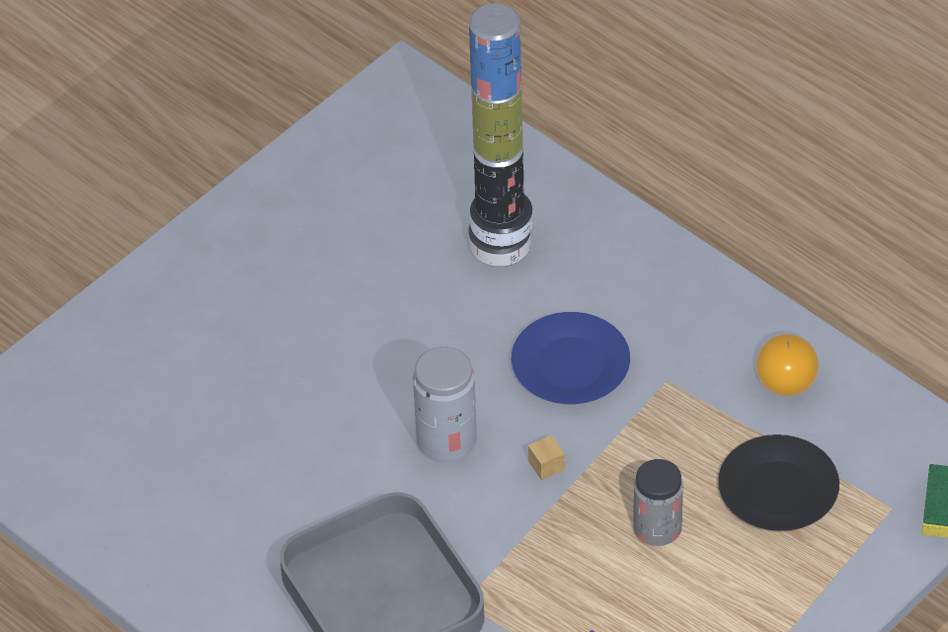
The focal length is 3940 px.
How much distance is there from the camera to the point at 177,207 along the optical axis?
6.321 m

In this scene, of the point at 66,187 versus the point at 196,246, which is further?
the point at 66,187

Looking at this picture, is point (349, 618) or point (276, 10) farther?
point (276, 10)

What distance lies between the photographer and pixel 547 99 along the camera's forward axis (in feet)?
21.173

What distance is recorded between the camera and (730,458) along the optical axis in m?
5.123

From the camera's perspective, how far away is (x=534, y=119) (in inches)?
252.95

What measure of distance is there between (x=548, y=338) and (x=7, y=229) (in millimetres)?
1341

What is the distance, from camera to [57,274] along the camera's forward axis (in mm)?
6237

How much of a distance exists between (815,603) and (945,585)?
0.861 metres

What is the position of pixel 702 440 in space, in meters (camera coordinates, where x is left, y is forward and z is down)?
(-0.300, 5.163, 0.164)

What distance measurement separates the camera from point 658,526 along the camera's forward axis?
5017 mm

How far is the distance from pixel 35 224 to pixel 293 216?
986mm

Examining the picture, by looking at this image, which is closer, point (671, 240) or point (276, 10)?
point (671, 240)

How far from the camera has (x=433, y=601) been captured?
16.418 feet

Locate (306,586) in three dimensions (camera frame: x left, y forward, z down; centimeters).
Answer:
(21.4, 502.4, 34.5)

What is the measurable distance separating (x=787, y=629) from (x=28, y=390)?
1069 mm

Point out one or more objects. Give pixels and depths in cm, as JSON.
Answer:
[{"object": "jar", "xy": [658, 503], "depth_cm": 498.2}]

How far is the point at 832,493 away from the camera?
5.084 m
